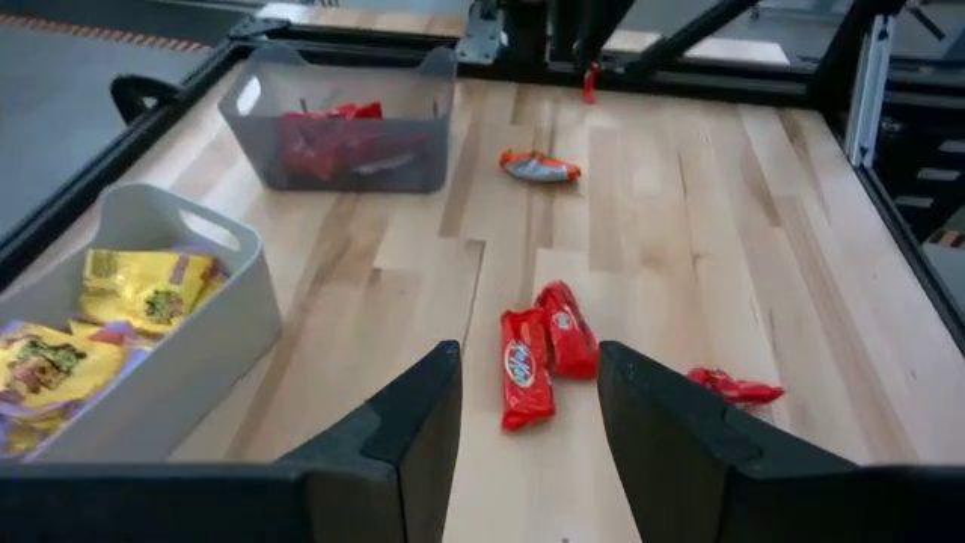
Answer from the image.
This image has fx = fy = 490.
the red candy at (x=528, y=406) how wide Probably around 0.029 m.
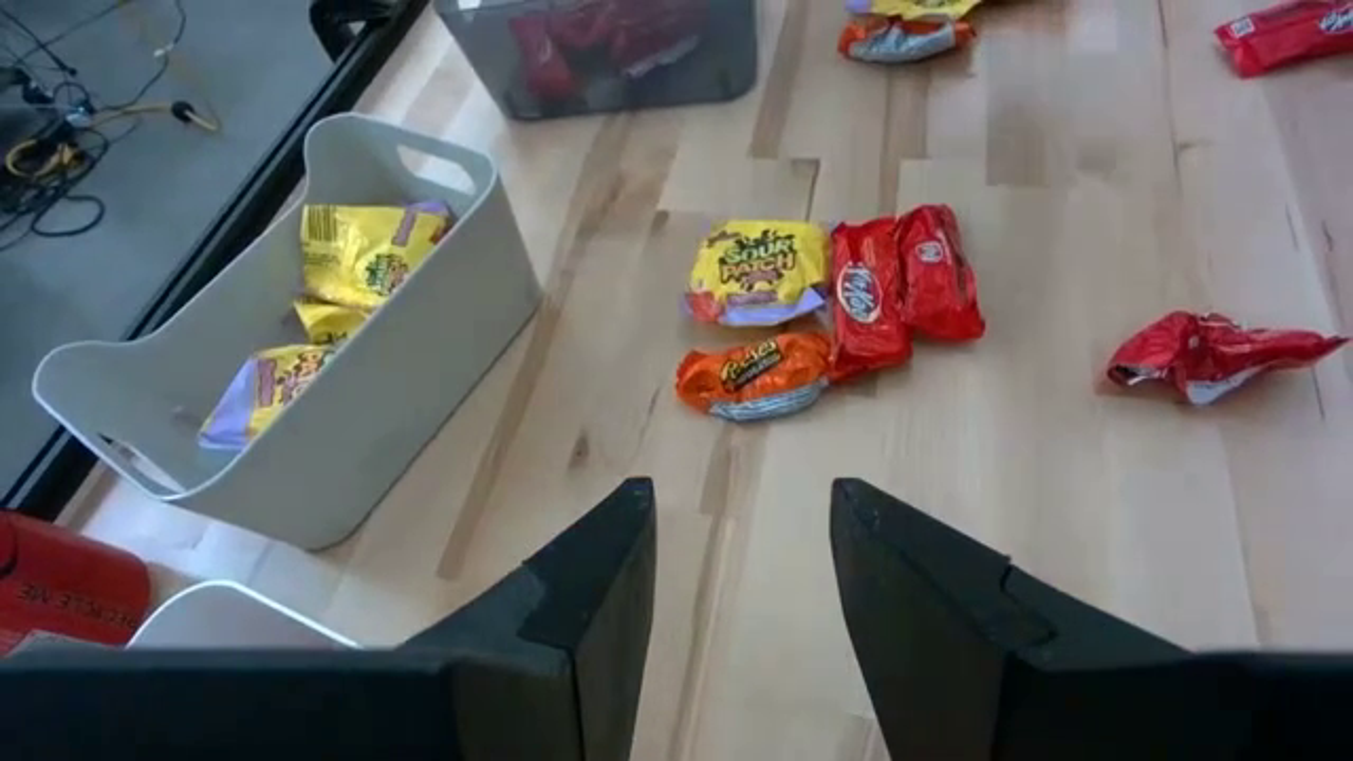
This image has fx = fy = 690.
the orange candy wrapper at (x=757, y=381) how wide Probably around 0.033 m.
